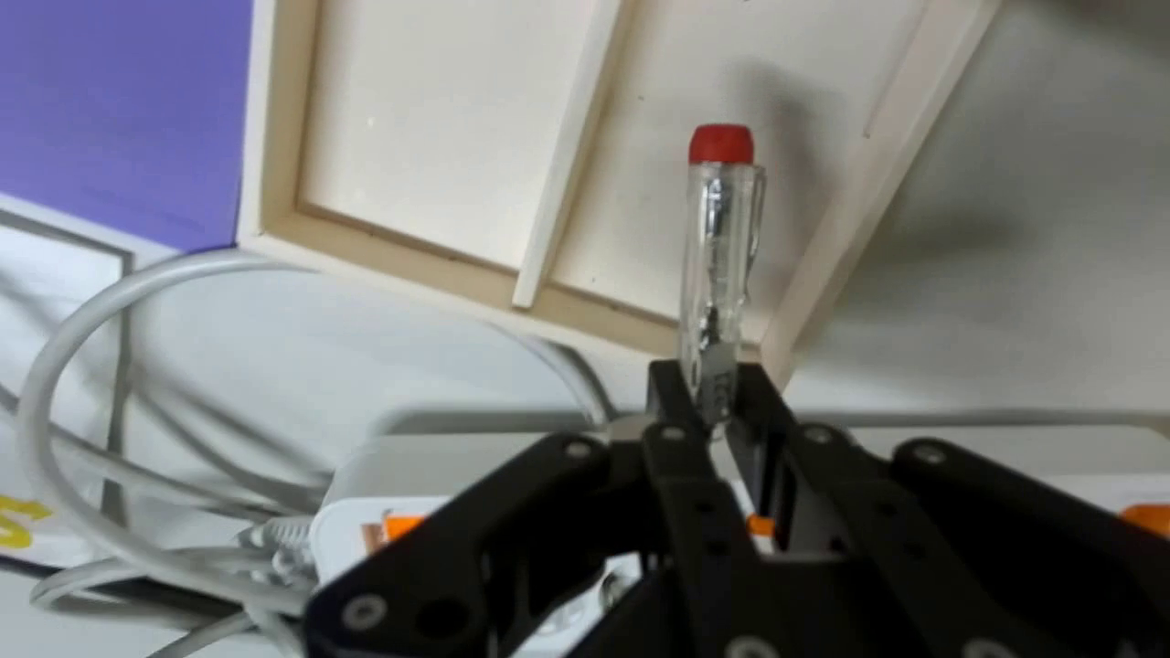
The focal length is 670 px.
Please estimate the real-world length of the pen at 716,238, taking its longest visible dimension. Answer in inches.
2.8

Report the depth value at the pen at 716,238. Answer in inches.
6.1

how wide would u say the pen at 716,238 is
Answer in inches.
0.6

